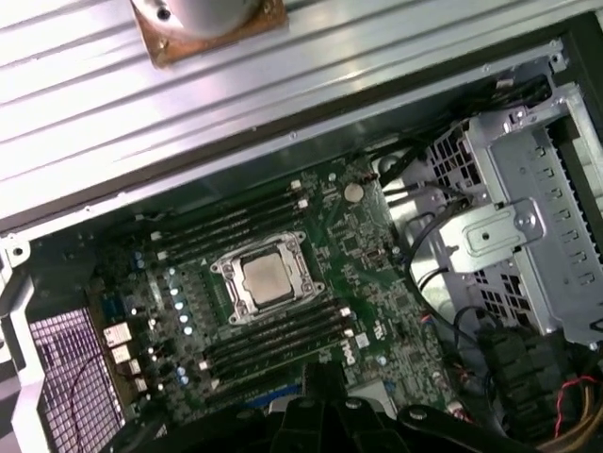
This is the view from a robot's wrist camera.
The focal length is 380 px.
**I'd like the distance from the camera to the surface at column 542, row 376.
A) 12.2 in
B) 26.0 in**
A

**Q: distance between the surface at column 80, row 257 and the surface at column 542, row 376?
A) 15.8 in
B) 23.2 in
C) 49.6 in
D) 33.9 in**
A

**Distance of the surface at column 146, row 22 from the lens?
A) 6.3 in
B) 24.9 in
C) 15.7 in
D) 9.9 in**
C

**I'd like the distance from the camera to the surface at column 411, row 155.
A) 22.3 in
B) 15.8 in**
B

**Say which is nearer to the lens: the surface at column 62, row 89 or the surface at column 80, row 257.
A) the surface at column 80, row 257
B) the surface at column 62, row 89**
A

**What's the distance to the surface at column 278, row 321 from the camera position?
A) 7.9 in
B) 15.0 in**
B

**Please report the distance between the lens and the surface at column 114, row 249.
A) 3.1 in
B) 15.1 in
C) 6.9 in
D) 33.0 in**
B

